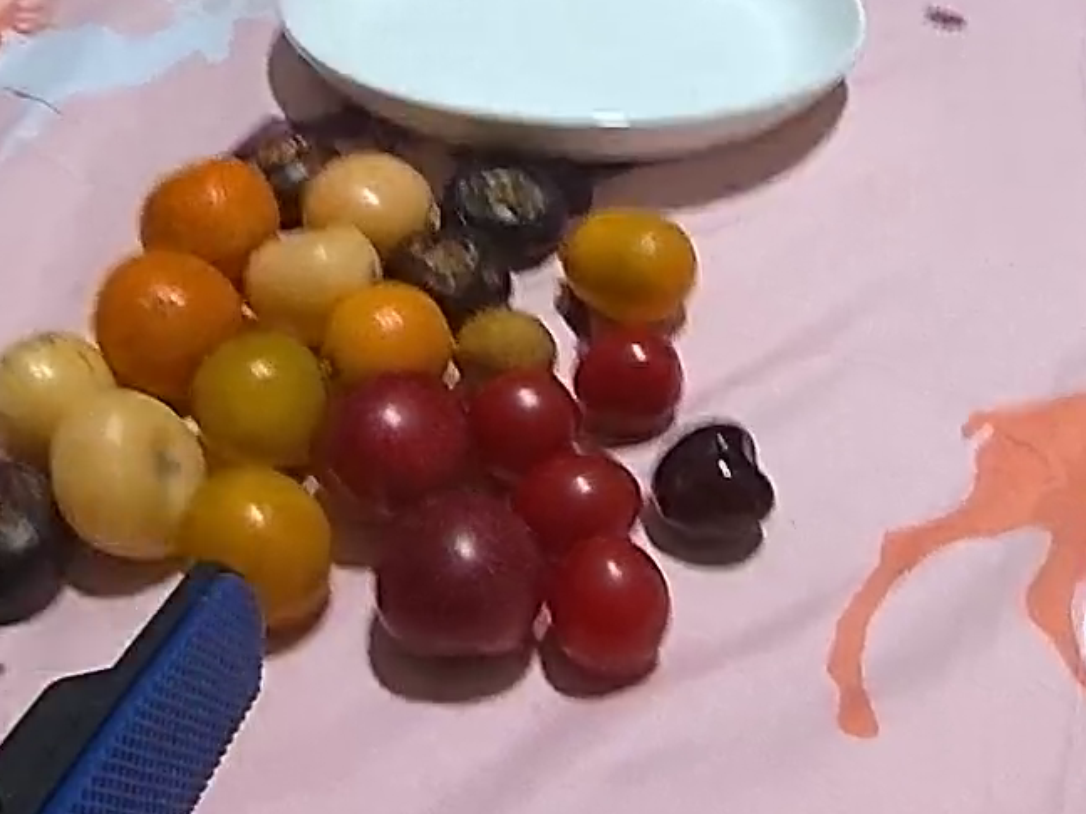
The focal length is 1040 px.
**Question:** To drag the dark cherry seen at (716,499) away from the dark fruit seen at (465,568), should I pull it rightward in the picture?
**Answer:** yes

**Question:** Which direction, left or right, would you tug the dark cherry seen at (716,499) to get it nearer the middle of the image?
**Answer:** left

